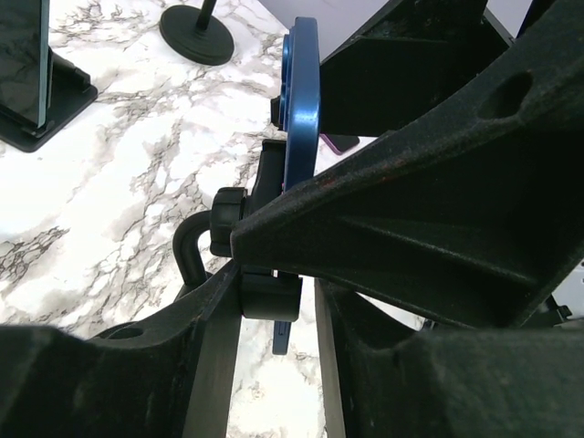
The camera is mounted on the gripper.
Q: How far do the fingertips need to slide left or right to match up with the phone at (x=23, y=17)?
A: Left: 200 millimeters
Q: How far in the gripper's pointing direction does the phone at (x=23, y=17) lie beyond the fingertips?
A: 212 millimeters
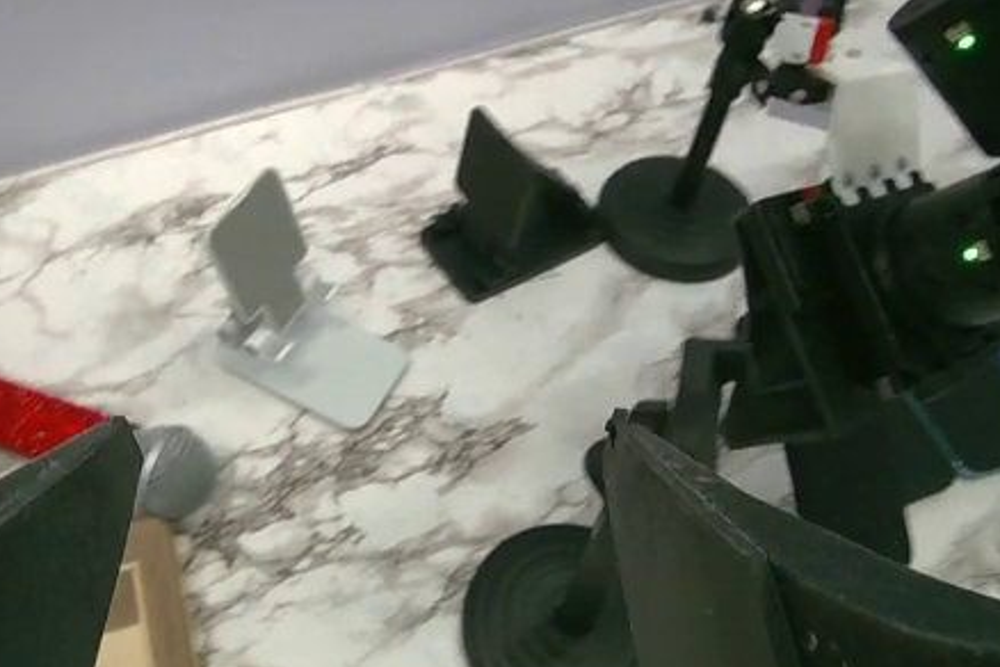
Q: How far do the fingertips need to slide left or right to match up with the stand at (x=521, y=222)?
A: Right: 79 millimeters
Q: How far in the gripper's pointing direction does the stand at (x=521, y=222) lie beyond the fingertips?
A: 341 millimeters
